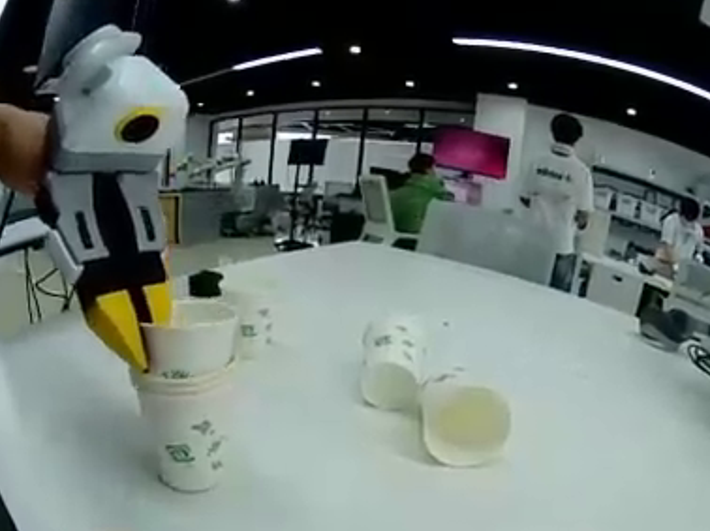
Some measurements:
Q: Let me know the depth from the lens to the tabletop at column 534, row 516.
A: I'd estimate 22.2 cm.
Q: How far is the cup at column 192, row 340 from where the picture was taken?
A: Maybe 19.6 cm.
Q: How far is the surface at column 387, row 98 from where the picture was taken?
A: 504.6 cm.
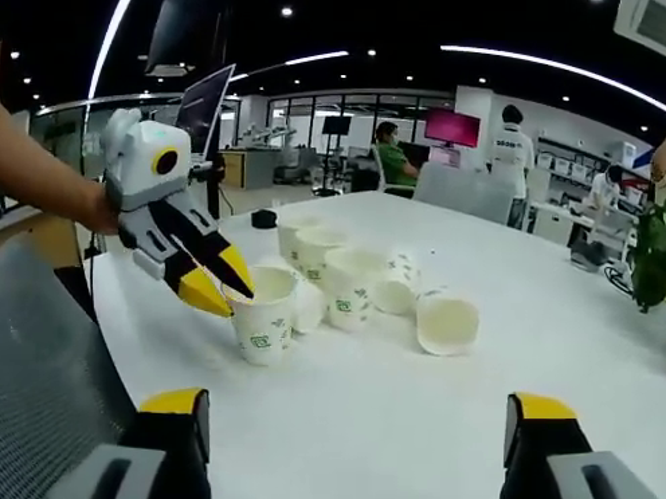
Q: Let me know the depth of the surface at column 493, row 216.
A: I'd estimate 108.5 cm.
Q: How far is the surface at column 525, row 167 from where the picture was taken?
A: Maybe 173.8 cm.
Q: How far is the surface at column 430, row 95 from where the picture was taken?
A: 431.3 cm.
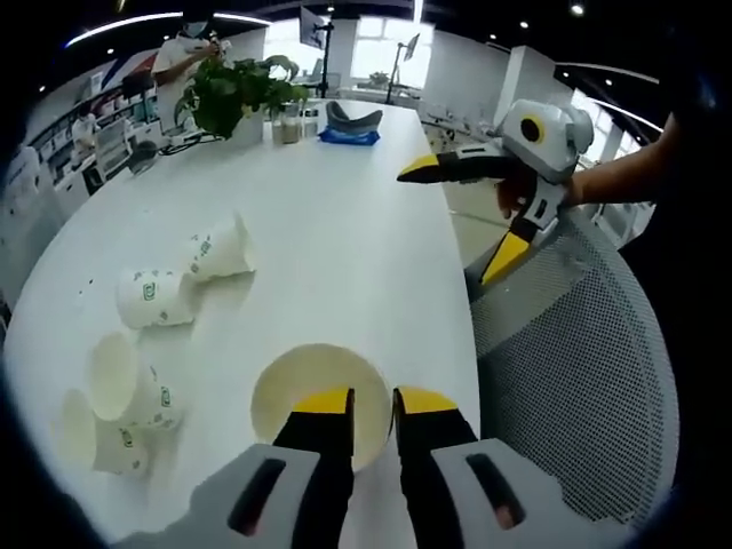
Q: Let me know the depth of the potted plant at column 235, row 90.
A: I'd estimate 39.7 cm.
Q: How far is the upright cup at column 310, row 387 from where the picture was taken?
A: Maybe 11.5 cm.
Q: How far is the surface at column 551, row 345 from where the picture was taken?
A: 18.8 cm.
